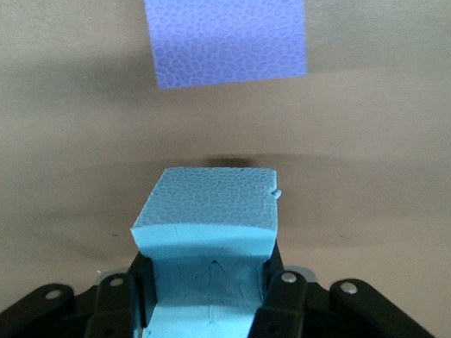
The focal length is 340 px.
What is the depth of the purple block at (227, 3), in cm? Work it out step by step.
Physical size ~ 7.0 cm
Edge pixels: (145, 8), (302, 0)
Size in the image = sqrt((302 - 145)**2 + (8 - 0)**2) = 157 px
Distance from the camera = focal length * physical size / size in the image = 340 * 7.0 / 157 = 15.2 cm
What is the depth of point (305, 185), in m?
0.198
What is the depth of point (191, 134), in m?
0.192
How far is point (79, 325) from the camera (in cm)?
8.9
